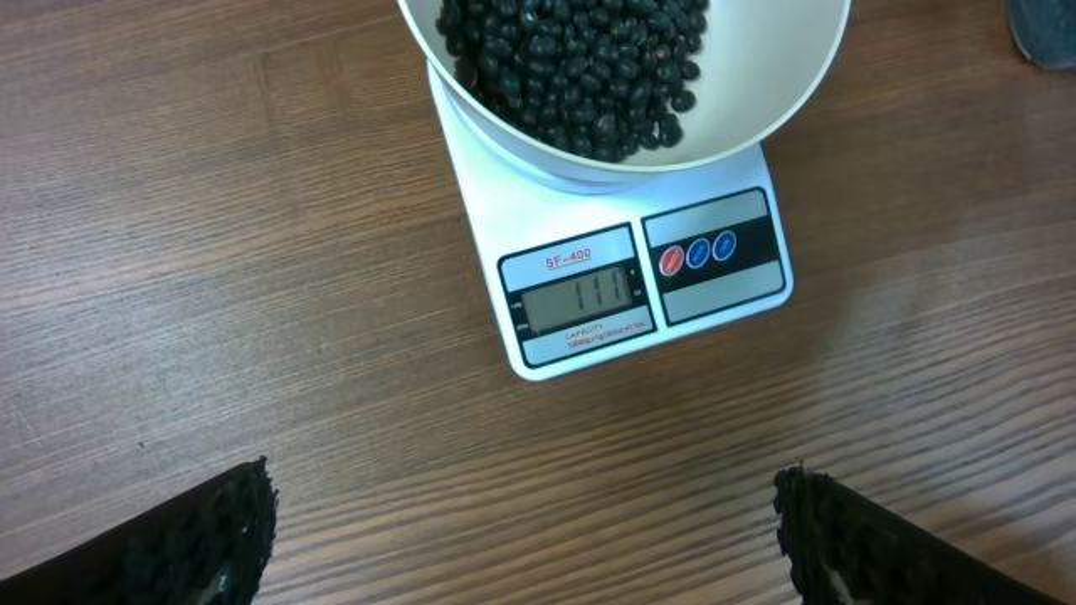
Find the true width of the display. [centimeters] 2.0cm
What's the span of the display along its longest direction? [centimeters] 5.1cm
